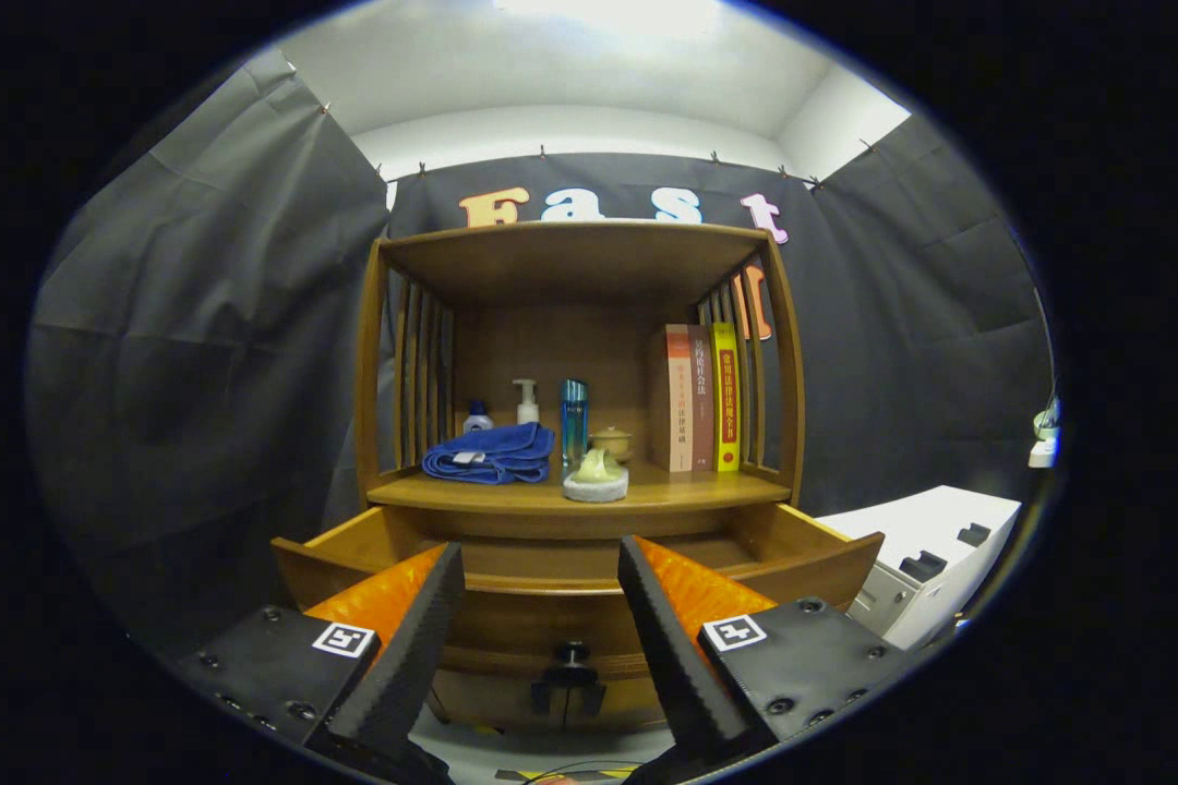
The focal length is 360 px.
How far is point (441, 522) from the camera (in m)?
0.580
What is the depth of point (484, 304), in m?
0.742
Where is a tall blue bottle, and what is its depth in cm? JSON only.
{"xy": [574, 421], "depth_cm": 70.1}
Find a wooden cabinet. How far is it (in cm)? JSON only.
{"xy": [580, 360], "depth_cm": 76.2}
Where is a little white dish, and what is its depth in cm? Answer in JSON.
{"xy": [594, 484], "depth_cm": 40.4}
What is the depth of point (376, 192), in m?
1.113
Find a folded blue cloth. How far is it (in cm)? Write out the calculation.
Pixel: (491, 453)
Edge pixels: (427, 453), (551, 453)
Apparent span = 551 − 427 = 124 px
True span ≈ 19.3 cm
Depth = focal length × true span ÷ apparent span = 360 × 19.3 ÷ 124 = 56.0 cm
